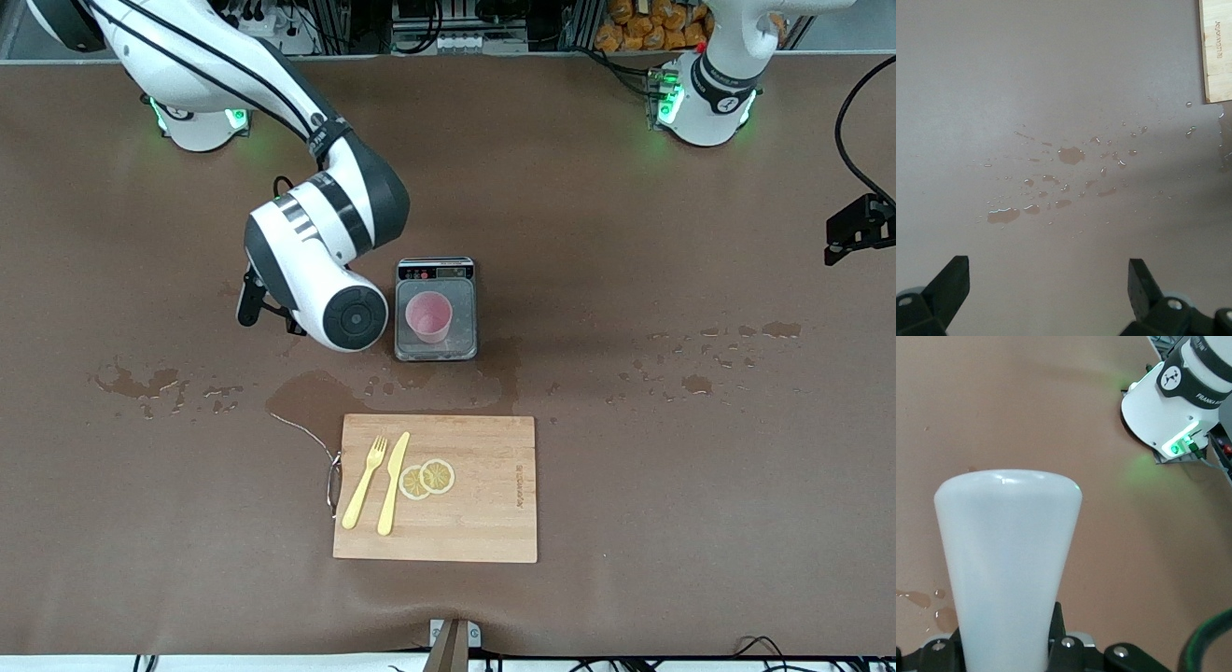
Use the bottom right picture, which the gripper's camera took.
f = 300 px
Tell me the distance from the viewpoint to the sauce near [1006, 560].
12.2 cm

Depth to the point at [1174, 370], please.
51.7 cm

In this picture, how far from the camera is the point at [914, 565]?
32.2 cm

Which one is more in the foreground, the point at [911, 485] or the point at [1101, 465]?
The point at [911, 485]

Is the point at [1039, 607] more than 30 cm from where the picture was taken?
No

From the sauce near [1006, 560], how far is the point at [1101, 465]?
43.2 cm

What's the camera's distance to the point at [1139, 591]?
45.4 cm

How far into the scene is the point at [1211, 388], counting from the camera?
50.1 cm

